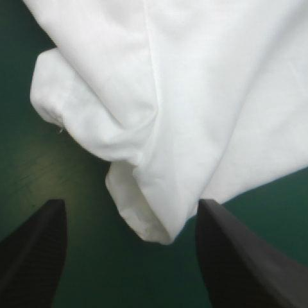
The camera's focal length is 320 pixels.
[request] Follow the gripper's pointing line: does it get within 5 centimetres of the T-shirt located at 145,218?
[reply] Yes.
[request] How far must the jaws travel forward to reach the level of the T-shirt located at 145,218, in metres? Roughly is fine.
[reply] Around 0.05 metres forward.
